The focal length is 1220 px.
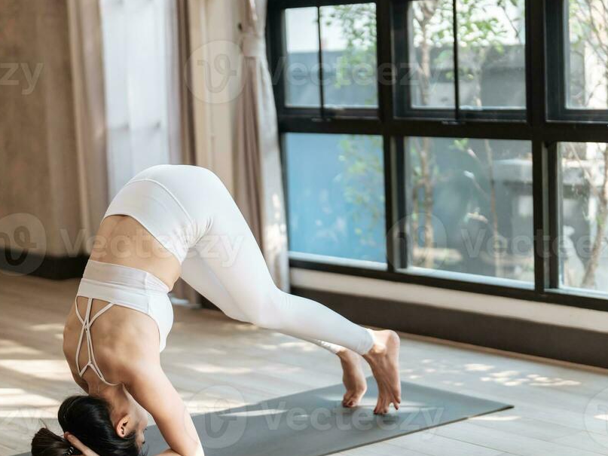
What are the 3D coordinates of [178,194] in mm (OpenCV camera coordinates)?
(-367, -97, 3568)

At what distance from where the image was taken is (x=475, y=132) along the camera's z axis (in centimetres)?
494

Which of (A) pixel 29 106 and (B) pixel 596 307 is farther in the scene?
(A) pixel 29 106

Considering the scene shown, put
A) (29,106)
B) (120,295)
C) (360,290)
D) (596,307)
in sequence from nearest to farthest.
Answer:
(120,295)
(596,307)
(360,290)
(29,106)

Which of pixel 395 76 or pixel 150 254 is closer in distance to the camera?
pixel 150 254

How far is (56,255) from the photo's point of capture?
6.80 meters

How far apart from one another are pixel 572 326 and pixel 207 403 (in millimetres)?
1445

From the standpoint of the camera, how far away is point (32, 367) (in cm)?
486

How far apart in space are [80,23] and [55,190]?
0.97 m

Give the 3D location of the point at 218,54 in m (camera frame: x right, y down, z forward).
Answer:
(-0.40, -0.82, 5.77)

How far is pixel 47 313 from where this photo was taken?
593 centimetres

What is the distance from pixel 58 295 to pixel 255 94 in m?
1.66

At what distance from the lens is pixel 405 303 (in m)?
5.28

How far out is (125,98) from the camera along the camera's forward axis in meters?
6.36

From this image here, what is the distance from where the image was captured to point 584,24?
4580 millimetres

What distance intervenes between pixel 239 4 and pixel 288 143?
2.25 feet

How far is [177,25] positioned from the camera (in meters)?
5.86

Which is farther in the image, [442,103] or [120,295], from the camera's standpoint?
[442,103]

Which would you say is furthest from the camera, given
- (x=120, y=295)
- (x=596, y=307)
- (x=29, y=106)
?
(x=29, y=106)

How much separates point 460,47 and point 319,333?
1709 millimetres

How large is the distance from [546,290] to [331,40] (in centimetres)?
156

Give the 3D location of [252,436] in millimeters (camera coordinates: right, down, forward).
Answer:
(-166, 666, 3862)

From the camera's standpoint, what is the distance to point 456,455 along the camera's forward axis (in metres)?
3.63
